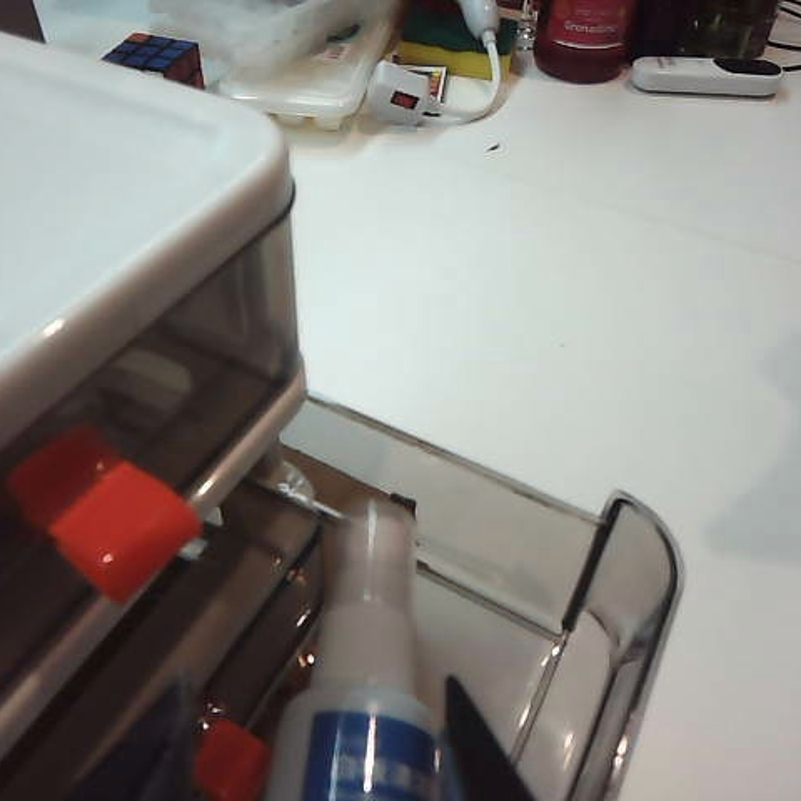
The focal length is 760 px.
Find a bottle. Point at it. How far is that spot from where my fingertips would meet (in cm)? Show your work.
Where the fingertips would meet: pixel (317, 706), depth ~ 9.5 cm
Bottle: pixel (579, 45), depth ~ 69.8 cm
Ahead = object depth - fingertip depth = 69.8 - 9.5 = 60.3 cm
Right of the fingertips ~ 18.2 cm
Down from the fingertips ~ -36.5 cm
Distance = sqrt(ahead**2 + right**2 + down**2) = sqrt(60.3**2 + 18.2**2 + (-36.5)**2) = 72.8 cm
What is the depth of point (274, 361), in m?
0.149
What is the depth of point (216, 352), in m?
0.129
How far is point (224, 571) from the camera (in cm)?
18.2
